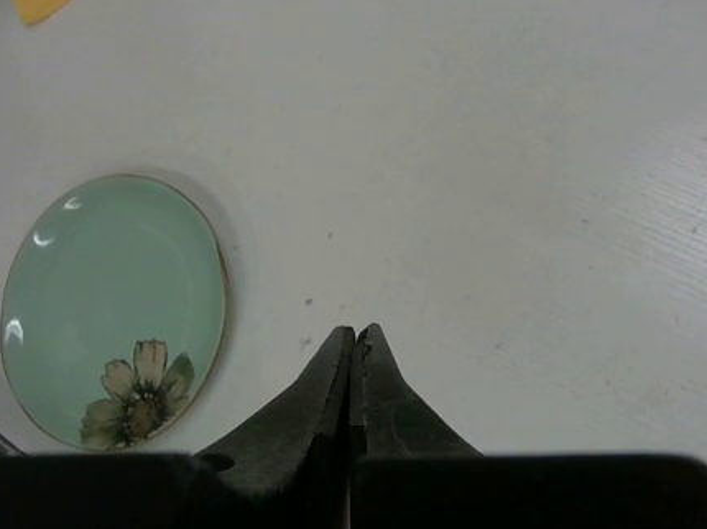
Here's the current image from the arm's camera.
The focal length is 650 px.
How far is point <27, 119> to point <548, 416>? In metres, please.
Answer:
around 0.479 m
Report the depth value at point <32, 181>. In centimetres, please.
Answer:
around 54.4 cm
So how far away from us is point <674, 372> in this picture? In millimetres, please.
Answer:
around 353 mm
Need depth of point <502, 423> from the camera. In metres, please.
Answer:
around 0.383 m
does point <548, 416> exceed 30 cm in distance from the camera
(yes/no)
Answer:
yes
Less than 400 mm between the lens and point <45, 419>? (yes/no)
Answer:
no
